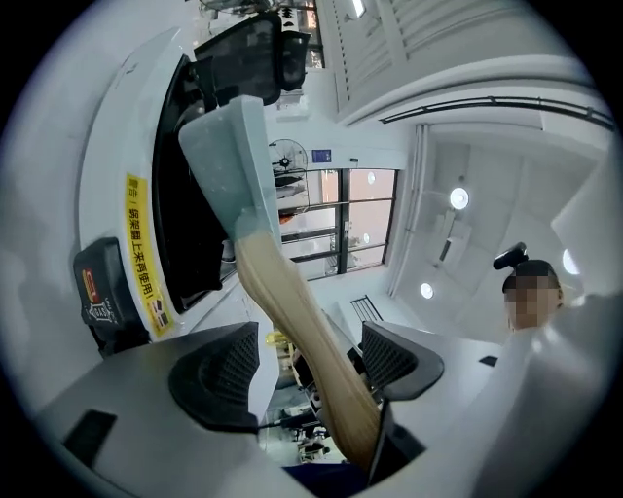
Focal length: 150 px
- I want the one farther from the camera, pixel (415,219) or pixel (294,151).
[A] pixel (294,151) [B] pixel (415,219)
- B
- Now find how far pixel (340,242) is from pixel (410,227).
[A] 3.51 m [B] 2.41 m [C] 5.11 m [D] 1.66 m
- B
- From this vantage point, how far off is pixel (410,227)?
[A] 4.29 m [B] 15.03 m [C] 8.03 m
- A
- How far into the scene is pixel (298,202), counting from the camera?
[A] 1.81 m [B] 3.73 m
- B
